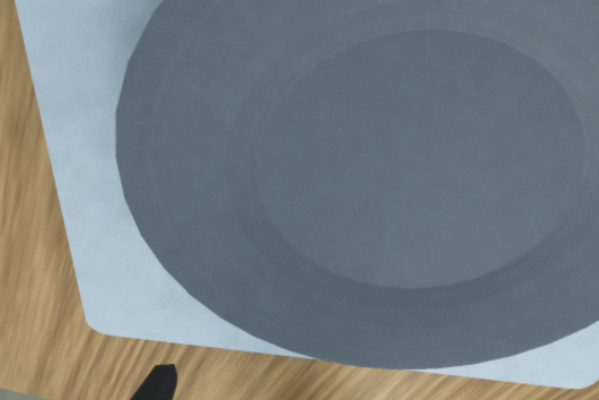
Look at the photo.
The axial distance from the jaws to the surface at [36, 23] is 9 cm.
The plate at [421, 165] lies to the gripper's right.
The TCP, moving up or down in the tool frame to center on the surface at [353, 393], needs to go 16 cm down.
